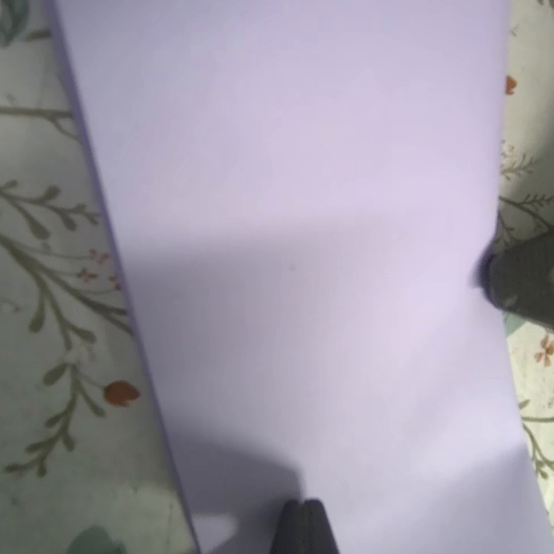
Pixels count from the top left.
Approach-axis distance from fingertips to the paper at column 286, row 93, please.
[a] 2.4 centimetres
[b] 3.8 centimetres
Answer: a
Which vertical way does the arm shift, in its camera's picture, to aim straight at the paper?
[a] down
[b] up
Answer: b
What is the lateral distance, with direction, from the gripper tips to the paper?
Answer: left by 0.3 centimetres
